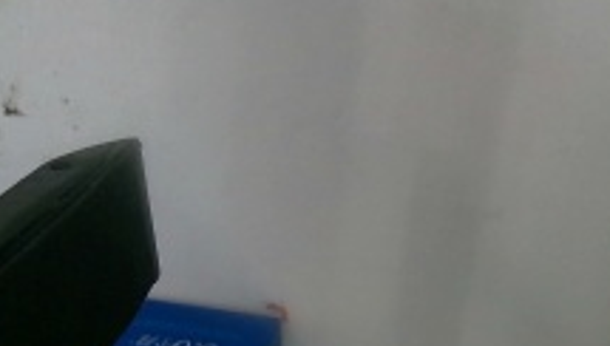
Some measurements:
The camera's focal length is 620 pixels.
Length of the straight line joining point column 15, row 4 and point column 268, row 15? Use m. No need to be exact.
0.10 m.
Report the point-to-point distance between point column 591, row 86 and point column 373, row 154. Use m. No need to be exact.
0.08 m.
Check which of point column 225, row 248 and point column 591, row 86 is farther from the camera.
Point column 225, row 248.
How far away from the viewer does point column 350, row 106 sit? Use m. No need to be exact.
0.22 m.
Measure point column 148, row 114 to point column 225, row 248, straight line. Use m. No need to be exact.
0.06 m.
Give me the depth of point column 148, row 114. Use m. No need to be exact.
0.25 m.
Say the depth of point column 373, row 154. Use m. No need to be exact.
0.23 m.
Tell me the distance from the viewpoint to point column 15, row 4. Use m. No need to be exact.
0.24 m.
